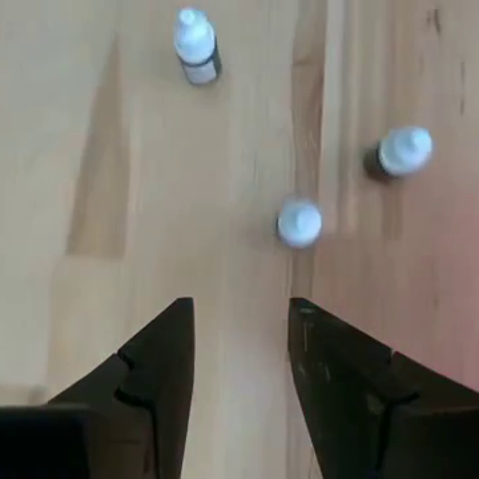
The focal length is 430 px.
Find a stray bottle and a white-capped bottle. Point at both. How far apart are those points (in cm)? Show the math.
Stray bottle: pixel (399, 157), depth ≈ 16.8 cm
White-capped bottle: pixel (194, 40), depth ≈ 17.6 cm
Gap in the image plane ≈ 9.4 cm
Depth gap = 17.6 - 16.8 = 0.8 cm
Straight-line distance = √(gap in the image plane² + depth gap²) = √(9.4² + 0.8²) = 9.4 cm
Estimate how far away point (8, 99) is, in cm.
23.0
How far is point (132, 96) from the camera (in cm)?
22.1
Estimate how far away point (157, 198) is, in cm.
22.0
